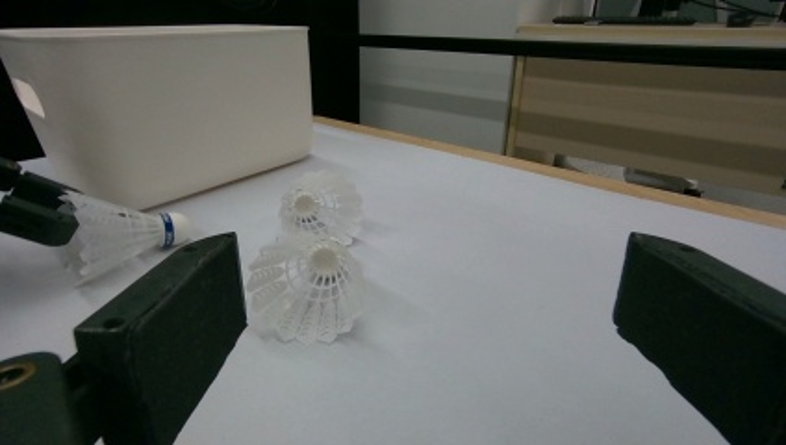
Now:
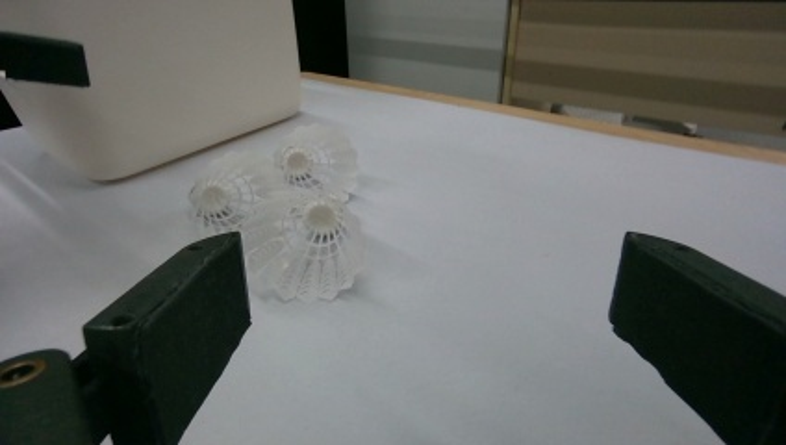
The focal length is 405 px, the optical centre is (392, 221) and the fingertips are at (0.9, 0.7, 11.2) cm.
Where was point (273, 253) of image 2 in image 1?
[276, 293]
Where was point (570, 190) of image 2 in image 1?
[568, 243]
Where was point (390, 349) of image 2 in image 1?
[385, 395]
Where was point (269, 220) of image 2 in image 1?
[274, 261]
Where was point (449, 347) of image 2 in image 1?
[444, 395]
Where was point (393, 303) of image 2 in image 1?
[391, 348]
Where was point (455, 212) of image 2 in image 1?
[455, 260]
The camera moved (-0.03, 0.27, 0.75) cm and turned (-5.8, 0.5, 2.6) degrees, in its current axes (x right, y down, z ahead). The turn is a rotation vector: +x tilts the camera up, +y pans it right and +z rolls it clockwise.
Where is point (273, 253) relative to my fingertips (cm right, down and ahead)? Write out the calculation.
In image 1: (276, 293)
Lens distortion: small
Without the rotation = (276, 293) rotated by (5.8, -0.5, -2.6) degrees = (276, 257)
Disparity in y = 257 − 253 = 4 px, too small to triangulate
Estimated depth ≈ 23.7 cm
Right of the camera = (x − centre x) × depth / focal length = (273 − 392) × 23.7 / 405 = -7.0 cm
Down from the camera = (y − centre y) × depth / focal length = (253 − 221) × 23.7 / 405 = 1.9 cm
Offset = (right, down, depth) − fingertips = (-7.0, 1.9, 23.7) − (0.9, 0.7, 11.2) = (-7.9, 1.2, 12.5) cm
Would the fingertips close on that exact spot? no
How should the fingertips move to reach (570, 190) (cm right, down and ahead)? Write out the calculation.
In image 1: (568, 243)
Lens distortion: small
Without the rotation = (568, 243) rotated by (5.8, -0.5, -2.6) degrees = (564, 194)
Disparity in x = 564 − 570 = -6 px, too small to triangulate
Estimated depth ≈ 30.7 cm
Right of the camera = (x − centre x) × depth / focal length = (570 − 392) × 30.7 / 405 = 13.5 cm
Down from the camera = (y − centre y) × depth / focal length = (190 − 221) × 30.7 / 405 = -2.3 cm
Offset = (right, down, depth) − fingertips = (13.5, -2.3, 30.7) − (0.9, 0.7, 11.2) = (12.6, -3.0, 19.5) cm
Would the fingertips close on that exact spot? no
